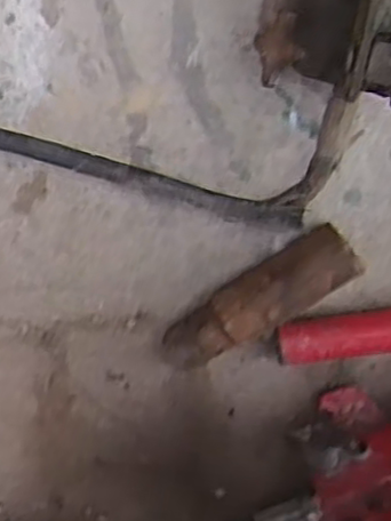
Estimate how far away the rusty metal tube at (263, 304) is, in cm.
54.6
